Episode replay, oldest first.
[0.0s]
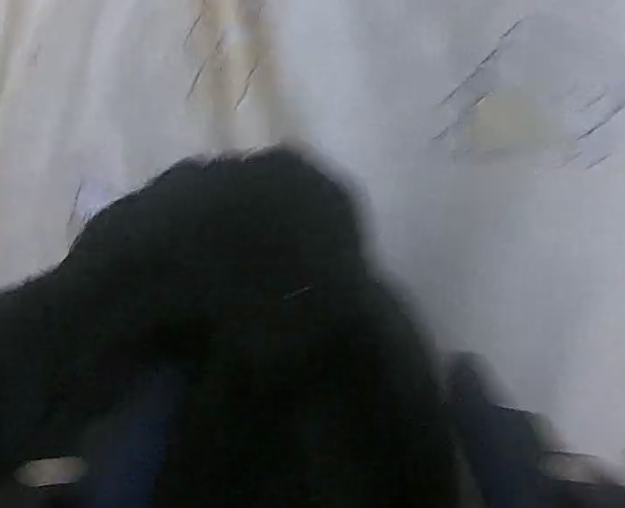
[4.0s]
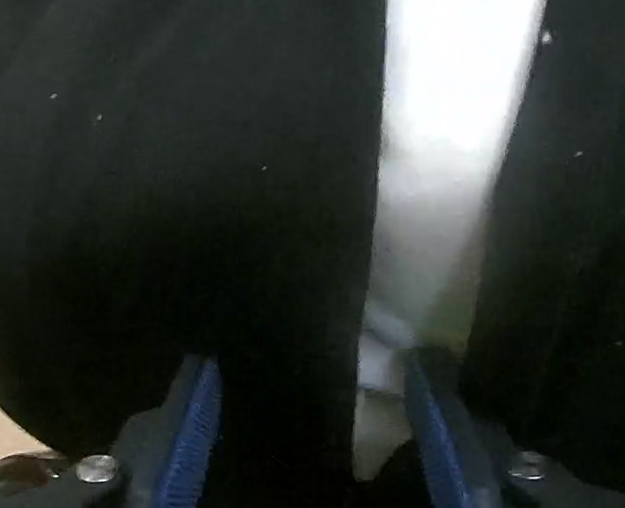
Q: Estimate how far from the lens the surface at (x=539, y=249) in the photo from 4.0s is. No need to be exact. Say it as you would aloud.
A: Ten centimetres
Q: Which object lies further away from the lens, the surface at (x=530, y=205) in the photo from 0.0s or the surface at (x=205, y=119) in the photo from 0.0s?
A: The surface at (x=205, y=119) in the photo from 0.0s
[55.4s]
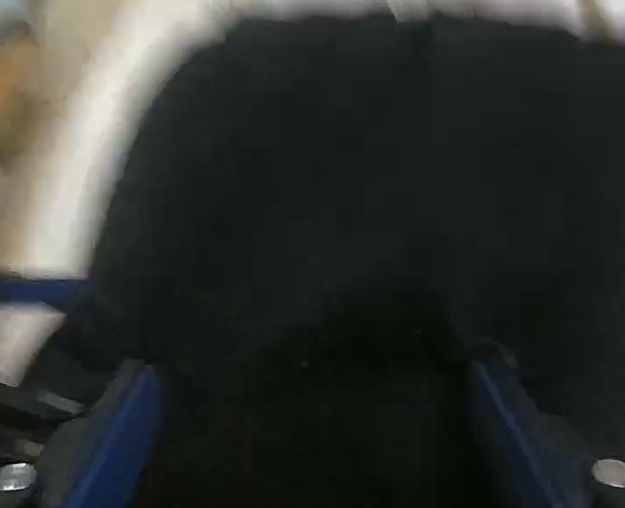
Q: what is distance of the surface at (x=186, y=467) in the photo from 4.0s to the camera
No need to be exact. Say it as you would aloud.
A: Nine centimetres
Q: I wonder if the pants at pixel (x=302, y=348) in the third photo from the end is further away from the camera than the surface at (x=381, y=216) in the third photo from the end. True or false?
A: False
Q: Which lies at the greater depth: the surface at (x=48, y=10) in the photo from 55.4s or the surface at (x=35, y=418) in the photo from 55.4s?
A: The surface at (x=48, y=10) in the photo from 55.4s
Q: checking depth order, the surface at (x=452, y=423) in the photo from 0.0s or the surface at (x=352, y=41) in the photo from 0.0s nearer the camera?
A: The surface at (x=452, y=423) in the photo from 0.0s
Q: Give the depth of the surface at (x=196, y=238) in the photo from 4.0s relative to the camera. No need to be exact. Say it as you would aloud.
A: Thirteen centimetres
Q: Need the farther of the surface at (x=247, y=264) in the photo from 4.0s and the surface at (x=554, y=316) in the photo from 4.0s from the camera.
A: The surface at (x=247, y=264) in the photo from 4.0s
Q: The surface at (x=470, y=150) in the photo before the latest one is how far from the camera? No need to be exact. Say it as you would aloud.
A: Ten centimetres
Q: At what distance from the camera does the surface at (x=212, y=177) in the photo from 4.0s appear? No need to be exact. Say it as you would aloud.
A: Twelve centimetres
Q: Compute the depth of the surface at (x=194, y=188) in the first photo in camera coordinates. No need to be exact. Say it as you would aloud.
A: Fourteen centimetres
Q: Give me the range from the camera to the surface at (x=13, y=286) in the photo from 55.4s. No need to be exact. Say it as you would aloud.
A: Twenty-five centimetres
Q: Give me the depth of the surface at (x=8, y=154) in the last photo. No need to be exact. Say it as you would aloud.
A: One hundred forty centimetres
